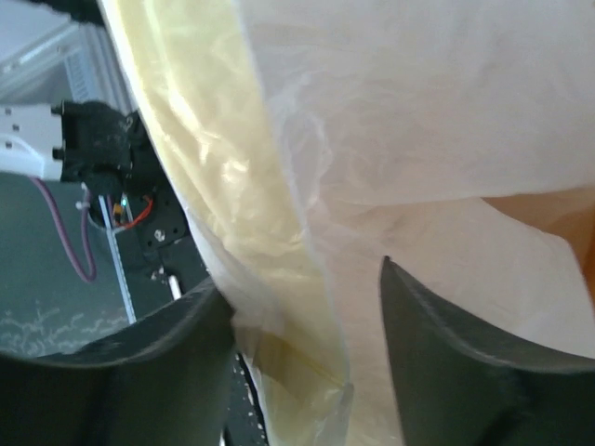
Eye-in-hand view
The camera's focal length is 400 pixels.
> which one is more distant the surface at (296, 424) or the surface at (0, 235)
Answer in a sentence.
Of the surface at (296, 424) and the surface at (0, 235), the camera is farther from the surface at (0, 235).
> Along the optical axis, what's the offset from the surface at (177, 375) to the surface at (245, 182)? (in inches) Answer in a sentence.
Relative to the camera, the surface at (245, 182) is deeper than the surface at (177, 375) by 1.6 inches.
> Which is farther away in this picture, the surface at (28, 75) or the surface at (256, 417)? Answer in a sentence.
For the surface at (28, 75) versus the surface at (256, 417), the deeper object is the surface at (28, 75).
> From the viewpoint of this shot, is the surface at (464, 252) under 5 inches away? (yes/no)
no
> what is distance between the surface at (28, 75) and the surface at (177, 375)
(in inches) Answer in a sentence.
Measured in 3D, the distance from the surface at (28, 75) to the surface at (177, 375) is 30.0 inches.
